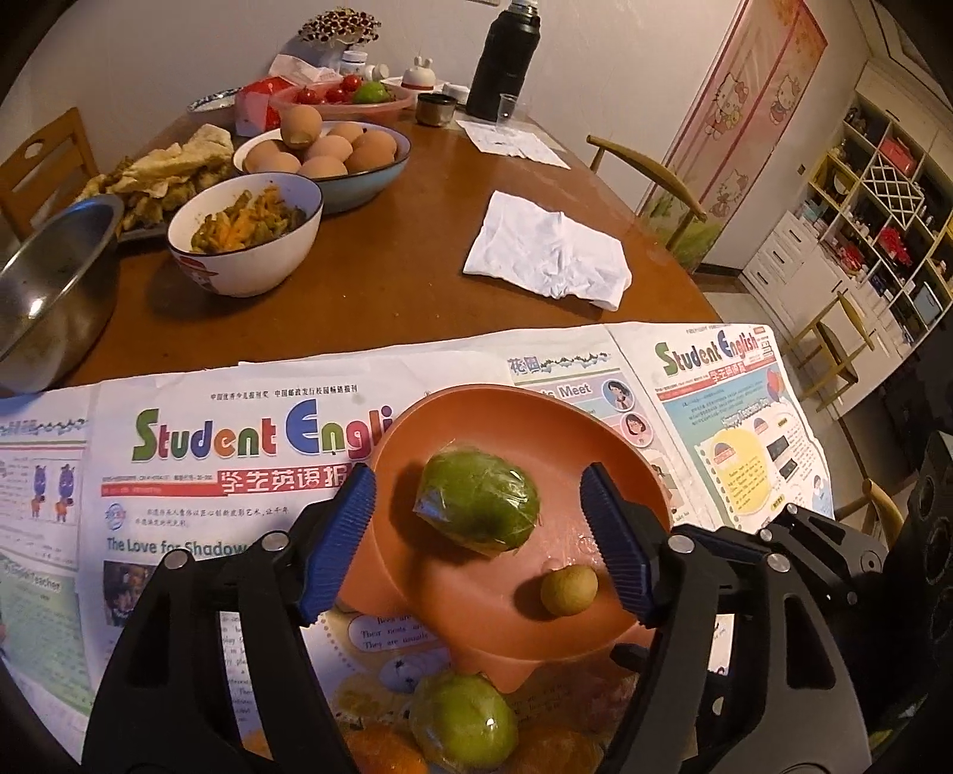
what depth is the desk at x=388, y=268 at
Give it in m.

It's about 0.269 m away.

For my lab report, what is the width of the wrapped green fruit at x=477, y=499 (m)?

About 0.052 m across.

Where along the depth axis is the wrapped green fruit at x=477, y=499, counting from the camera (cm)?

Maybe 14.1 cm.

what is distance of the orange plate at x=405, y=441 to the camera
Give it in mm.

It's 169 mm away.

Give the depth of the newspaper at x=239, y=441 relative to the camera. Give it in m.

I'd estimate 0.159 m.

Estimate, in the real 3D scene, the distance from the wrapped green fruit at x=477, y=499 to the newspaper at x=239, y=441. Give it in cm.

Somewhere around 12.5 cm.

